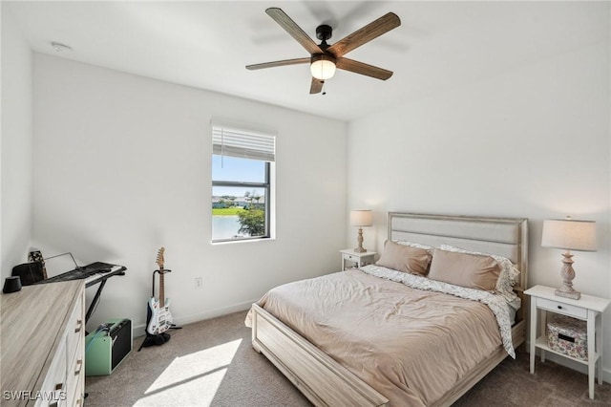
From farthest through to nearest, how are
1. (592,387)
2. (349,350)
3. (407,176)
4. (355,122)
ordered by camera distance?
(355,122) → (407,176) → (592,387) → (349,350)

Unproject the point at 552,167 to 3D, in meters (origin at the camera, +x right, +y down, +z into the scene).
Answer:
(2.24, -0.33, 2.53)

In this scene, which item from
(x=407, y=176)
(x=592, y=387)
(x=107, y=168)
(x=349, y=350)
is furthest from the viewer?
(x=407, y=176)

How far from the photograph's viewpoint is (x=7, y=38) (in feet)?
6.06

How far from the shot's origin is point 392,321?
1.95 m

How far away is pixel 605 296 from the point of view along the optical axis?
2250mm

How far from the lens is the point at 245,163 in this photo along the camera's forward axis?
3729 mm

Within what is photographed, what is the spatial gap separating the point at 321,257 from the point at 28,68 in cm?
378

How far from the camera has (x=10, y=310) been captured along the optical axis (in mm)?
1417

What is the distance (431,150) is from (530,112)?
39.9 inches

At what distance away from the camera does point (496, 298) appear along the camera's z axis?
2375 mm

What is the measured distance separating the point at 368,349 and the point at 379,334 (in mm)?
158

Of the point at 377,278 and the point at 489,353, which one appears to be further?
the point at 377,278

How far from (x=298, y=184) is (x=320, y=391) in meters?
2.72

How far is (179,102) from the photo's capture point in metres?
3.09

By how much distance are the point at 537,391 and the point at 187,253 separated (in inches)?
133

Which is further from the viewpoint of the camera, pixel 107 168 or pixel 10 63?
pixel 107 168

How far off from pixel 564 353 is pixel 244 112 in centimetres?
392

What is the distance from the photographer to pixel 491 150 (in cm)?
292

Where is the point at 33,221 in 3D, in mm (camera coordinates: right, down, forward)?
(-2363, 154, 2424)

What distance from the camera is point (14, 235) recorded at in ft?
6.56

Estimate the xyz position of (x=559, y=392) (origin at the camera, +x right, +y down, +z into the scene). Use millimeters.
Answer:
(1904, 1411, 2084)
